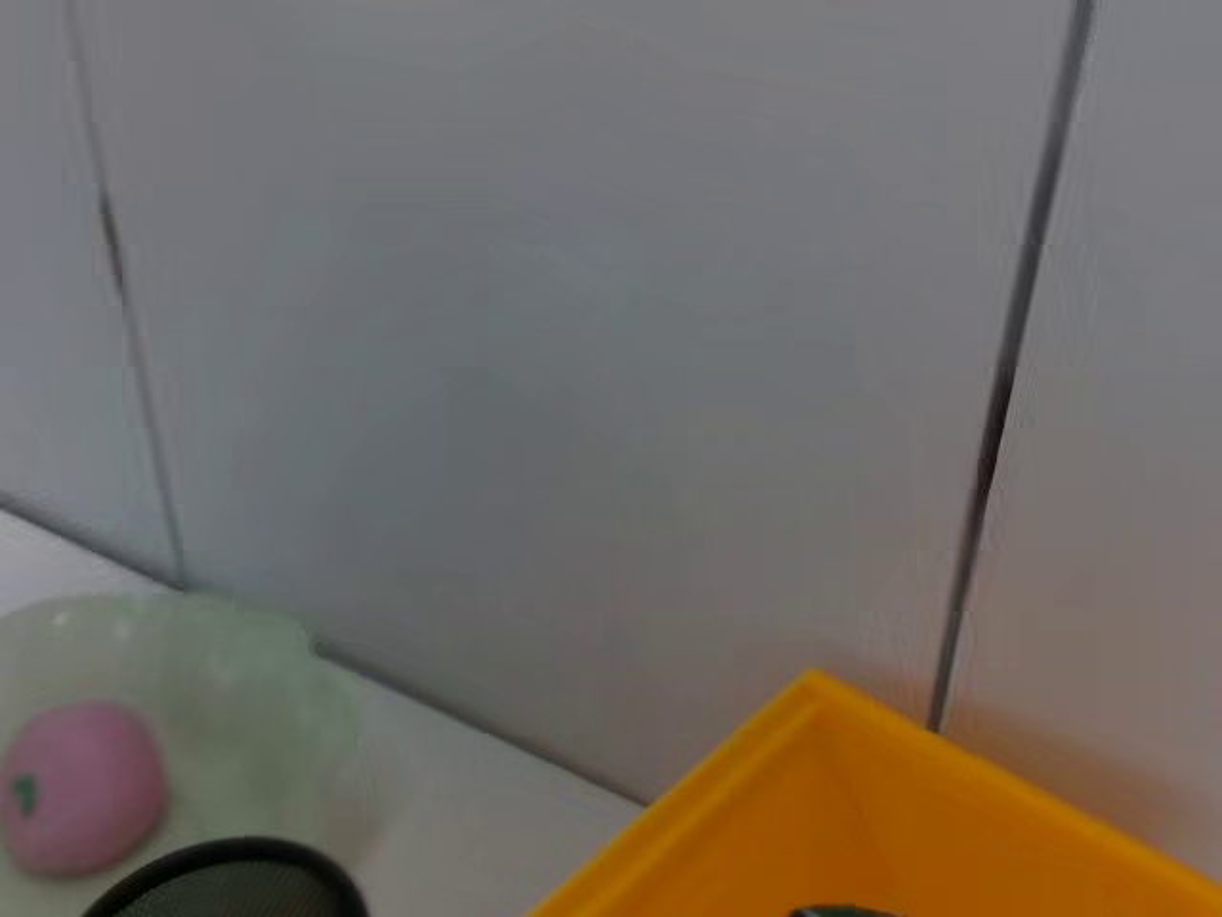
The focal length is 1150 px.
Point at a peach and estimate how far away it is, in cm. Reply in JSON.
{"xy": [79, 789], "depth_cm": 44.2}
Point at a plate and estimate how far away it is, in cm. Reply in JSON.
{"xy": [193, 677], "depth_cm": 52.5}
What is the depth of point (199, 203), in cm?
48.9
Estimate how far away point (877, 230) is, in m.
0.335
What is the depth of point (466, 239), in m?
0.417
